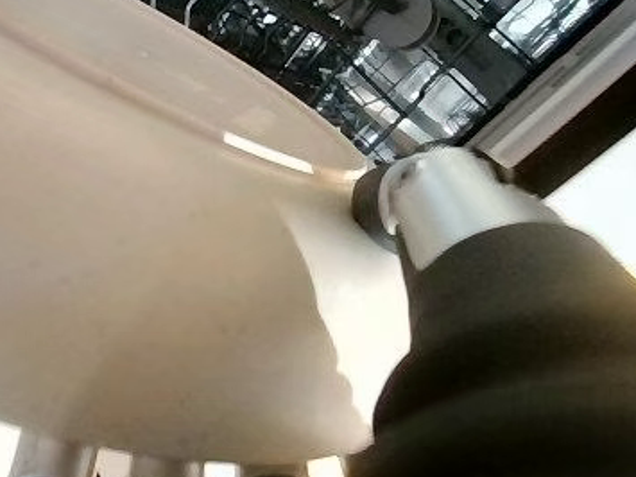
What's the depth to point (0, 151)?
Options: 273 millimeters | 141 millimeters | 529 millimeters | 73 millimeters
73 millimeters
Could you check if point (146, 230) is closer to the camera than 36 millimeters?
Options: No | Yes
No
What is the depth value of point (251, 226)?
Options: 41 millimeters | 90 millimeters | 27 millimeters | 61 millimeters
90 millimeters
